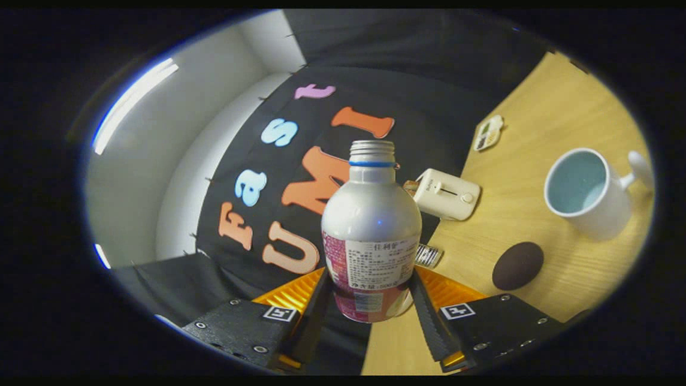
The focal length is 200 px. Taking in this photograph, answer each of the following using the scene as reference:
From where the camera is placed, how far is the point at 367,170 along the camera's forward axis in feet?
0.338

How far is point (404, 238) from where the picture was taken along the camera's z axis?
0.319 feet

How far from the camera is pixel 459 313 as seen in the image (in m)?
0.057

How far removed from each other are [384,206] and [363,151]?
35 mm

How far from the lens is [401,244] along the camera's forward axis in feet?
0.320

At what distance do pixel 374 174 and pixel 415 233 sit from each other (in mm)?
44

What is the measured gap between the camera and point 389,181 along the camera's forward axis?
4.18 inches

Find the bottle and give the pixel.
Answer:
(371, 234)

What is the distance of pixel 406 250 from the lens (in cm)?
10.1

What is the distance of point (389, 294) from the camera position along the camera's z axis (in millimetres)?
108

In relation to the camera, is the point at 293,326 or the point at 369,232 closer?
the point at 293,326

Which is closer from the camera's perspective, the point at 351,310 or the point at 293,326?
the point at 293,326

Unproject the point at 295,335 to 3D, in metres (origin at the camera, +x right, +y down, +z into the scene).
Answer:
(-0.023, 0.069, 0.060)

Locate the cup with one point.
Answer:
(583, 191)

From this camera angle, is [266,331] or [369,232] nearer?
[266,331]

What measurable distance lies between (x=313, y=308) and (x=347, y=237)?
0.159 ft

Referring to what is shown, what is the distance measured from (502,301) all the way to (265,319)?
4.31 inches

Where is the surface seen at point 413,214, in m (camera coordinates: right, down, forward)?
(0.038, 0.014, 0.102)

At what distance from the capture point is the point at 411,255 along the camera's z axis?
0.348 feet
